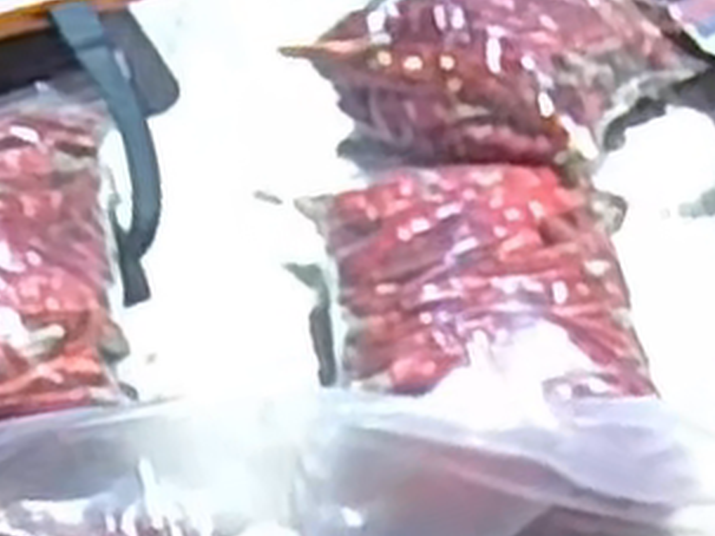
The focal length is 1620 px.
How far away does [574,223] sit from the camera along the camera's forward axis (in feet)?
1.275

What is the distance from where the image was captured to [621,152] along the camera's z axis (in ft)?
1.544

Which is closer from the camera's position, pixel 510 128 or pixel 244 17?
pixel 510 128

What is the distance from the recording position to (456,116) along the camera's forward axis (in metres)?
0.412

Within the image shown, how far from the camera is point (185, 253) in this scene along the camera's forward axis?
439 millimetres

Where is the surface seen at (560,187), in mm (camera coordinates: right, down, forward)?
(50, -20, 396)

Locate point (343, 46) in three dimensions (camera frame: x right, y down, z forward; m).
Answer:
(-0.004, -0.058, 0.419)

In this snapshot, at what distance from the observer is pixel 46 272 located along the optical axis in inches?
14.79

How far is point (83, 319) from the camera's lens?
0.371 meters

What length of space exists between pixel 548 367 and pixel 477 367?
0.62 inches

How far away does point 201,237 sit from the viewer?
444 mm

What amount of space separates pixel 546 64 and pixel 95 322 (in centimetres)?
12.8

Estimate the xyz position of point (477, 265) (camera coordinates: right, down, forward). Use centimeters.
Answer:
(2.8, -0.1, 38.0)

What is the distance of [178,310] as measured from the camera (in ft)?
1.394

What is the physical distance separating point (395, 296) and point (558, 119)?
0.208 feet

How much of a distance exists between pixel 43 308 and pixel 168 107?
123 mm

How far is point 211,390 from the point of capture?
0.406m

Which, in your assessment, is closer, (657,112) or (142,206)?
(142,206)

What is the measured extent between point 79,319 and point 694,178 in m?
0.191

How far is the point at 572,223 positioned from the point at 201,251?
4.21 inches
